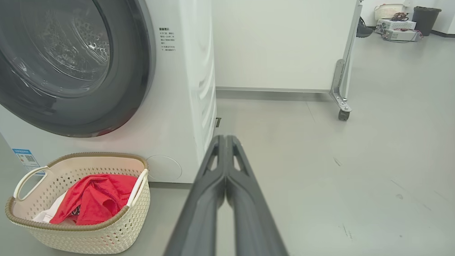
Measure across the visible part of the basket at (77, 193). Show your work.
Real size ≈ 26.7 cm
Edges: (77, 153), (77, 253)
Size in the image = 253 - 153 = 100 px
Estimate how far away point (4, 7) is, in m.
0.480
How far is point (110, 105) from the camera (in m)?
0.517
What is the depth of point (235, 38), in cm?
106.0
